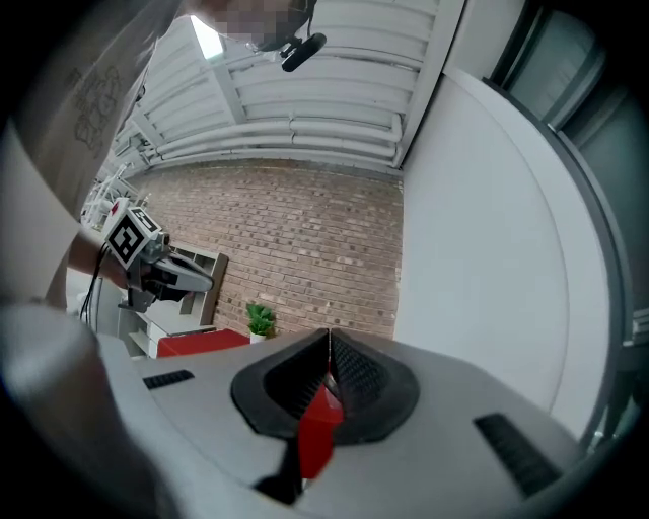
[INFO] the surface at <405, 300> distance to camera: 100.6 centimetres
[INFO] the surface at <436, 154> range from camera: 80.5 centimetres
[INFO] measured depth of the surface at <325, 326>: 106.9 centimetres
[INFO] camera-to-surface at <426, 265> distance: 83.0 centimetres
[INFO] estimated depth of the surface at <438, 251>: 73.1 centimetres
